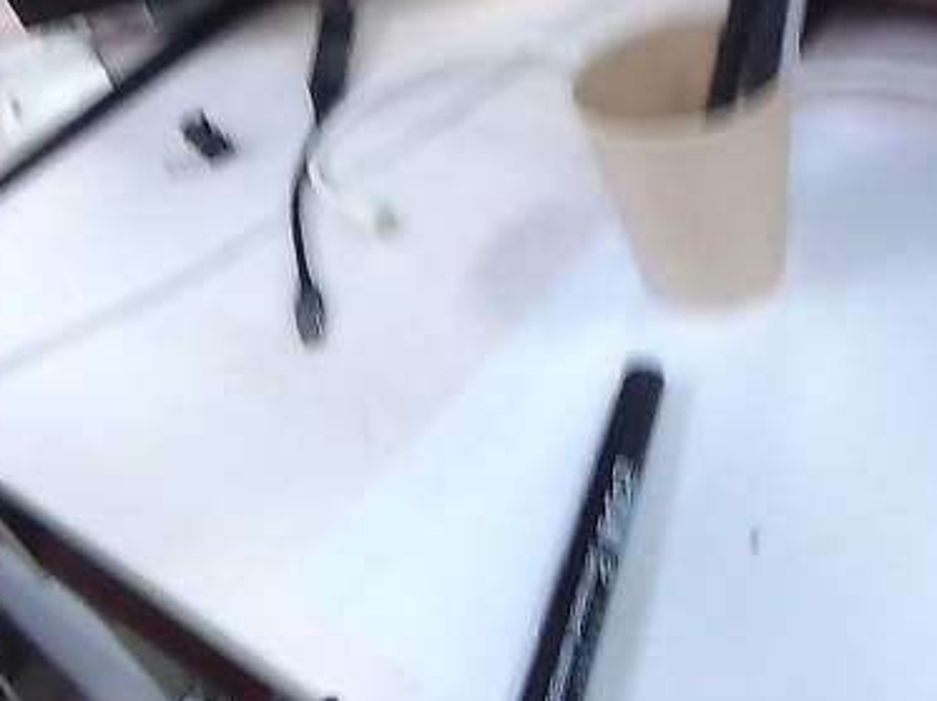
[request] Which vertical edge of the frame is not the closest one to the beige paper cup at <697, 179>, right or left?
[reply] Left
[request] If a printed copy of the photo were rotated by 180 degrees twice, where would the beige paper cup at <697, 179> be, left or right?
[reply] Right
